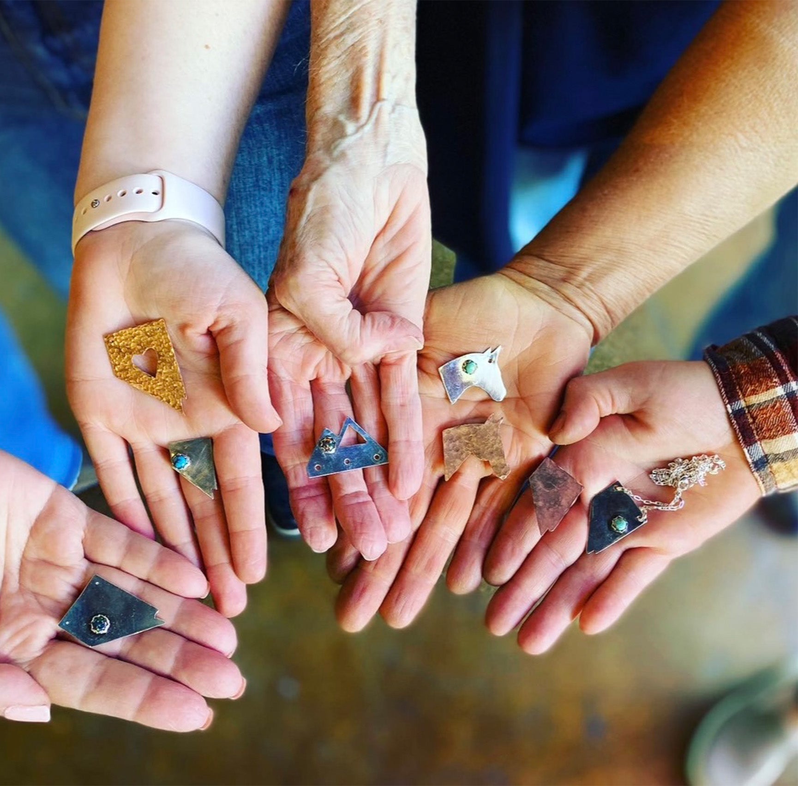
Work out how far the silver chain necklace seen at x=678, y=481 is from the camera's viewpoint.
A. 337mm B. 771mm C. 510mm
C
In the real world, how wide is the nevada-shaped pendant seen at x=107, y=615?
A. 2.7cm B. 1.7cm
A
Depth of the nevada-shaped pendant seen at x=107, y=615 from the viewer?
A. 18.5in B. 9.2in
A
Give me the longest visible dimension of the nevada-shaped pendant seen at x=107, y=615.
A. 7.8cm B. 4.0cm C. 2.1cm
B
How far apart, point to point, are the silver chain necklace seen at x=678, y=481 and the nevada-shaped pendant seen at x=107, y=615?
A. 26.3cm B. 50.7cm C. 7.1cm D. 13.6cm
A
